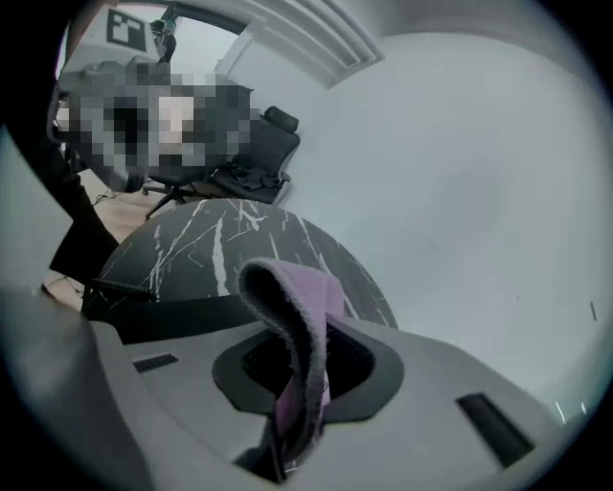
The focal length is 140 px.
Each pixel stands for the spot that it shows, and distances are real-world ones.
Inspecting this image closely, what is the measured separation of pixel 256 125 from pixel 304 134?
0.479 meters

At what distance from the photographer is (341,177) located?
2.742 feet

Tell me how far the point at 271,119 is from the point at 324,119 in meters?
0.499

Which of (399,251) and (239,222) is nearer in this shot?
(239,222)

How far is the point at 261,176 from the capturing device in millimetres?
1175

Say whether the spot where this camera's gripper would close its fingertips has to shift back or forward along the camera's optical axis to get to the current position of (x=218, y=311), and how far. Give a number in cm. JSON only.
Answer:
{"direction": "forward", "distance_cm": 3.2}

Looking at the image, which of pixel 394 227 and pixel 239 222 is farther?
pixel 394 227

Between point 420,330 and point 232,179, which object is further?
point 232,179

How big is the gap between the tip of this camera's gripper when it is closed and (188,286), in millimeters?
221

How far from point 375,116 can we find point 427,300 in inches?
40.10

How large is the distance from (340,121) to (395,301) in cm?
123.1

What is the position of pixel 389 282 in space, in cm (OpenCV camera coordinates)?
(33.3, 15.8, 55.9)

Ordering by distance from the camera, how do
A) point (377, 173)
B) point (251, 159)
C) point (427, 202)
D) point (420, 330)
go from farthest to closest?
point (251, 159) > point (377, 173) > point (427, 202) > point (420, 330)

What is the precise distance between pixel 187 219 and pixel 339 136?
1060 mm

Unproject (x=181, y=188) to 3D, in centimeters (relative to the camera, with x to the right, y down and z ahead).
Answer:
(-108.1, -47.5, 93.0)

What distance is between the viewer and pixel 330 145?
0.942 metres

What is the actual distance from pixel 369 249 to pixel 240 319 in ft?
2.046

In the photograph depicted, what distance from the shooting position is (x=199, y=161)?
862 mm

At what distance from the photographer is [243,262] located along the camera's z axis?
301 mm

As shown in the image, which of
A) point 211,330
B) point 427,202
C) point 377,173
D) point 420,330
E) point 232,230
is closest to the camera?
point 211,330

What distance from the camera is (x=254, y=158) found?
120.5cm

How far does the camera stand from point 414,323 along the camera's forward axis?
17.74 inches

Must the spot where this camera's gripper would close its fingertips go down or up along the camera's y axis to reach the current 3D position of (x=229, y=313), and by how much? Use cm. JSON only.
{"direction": "down", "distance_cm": 2.3}

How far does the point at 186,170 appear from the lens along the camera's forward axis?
2.364ft

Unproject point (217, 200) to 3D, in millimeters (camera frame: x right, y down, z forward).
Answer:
(-273, -131, 375)

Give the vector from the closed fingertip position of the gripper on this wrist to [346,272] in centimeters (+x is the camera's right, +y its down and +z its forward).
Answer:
(13.7, 4.8, 40.5)

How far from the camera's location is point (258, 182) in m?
1.123
